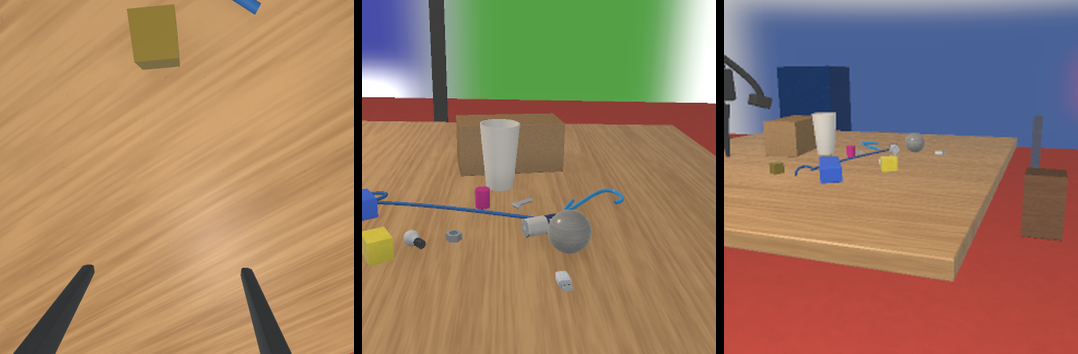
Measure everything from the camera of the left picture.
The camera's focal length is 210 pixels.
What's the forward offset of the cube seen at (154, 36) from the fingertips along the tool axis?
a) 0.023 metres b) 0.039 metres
b) 0.039 metres
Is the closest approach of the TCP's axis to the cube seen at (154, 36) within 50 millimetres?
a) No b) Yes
a) No
